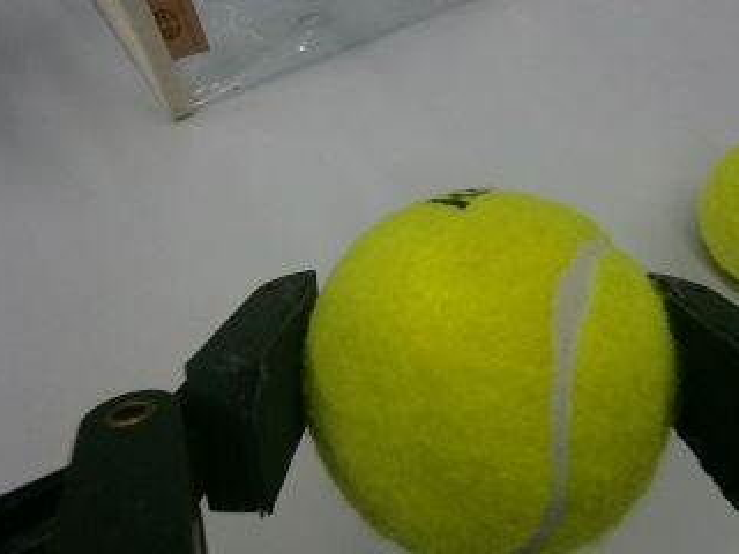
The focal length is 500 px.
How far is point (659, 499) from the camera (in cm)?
17.6
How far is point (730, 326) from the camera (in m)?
0.079
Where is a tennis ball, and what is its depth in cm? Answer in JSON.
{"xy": [490, 347], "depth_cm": 6.8}
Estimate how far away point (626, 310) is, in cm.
7.5
